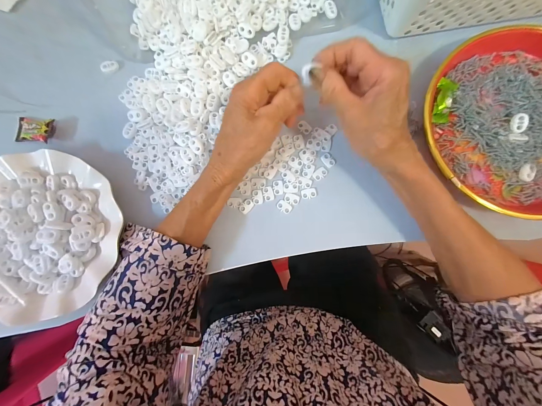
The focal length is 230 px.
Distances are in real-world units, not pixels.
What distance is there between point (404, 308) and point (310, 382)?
0.510m

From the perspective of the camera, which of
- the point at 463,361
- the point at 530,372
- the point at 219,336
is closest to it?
the point at 530,372

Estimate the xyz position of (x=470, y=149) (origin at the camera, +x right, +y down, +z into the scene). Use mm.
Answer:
(244, -65, 287)

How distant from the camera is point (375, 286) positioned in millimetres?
493

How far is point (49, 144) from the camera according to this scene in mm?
287

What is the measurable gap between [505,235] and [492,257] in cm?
16.2

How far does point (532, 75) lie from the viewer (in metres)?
0.284

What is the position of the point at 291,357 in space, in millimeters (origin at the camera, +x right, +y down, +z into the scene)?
(25, 191, 290)

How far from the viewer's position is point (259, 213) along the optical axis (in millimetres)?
288

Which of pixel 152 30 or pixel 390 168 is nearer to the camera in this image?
pixel 390 168

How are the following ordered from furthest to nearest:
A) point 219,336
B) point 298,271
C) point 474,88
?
1. point 298,271
2. point 219,336
3. point 474,88

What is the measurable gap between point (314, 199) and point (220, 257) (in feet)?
0.442

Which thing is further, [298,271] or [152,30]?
[298,271]

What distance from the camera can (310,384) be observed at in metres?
0.250

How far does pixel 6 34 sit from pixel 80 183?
248mm

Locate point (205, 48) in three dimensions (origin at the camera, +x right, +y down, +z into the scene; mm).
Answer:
(-81, -193, 293)

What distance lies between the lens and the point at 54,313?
0.252 m

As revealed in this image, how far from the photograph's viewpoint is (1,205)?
26.4 cm

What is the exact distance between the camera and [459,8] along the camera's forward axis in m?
0.268

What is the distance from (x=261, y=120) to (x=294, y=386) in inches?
10.72

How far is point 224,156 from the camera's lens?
22.8 centimetres

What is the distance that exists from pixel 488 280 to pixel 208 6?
422mm

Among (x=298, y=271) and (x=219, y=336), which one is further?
(x=298, y=271)
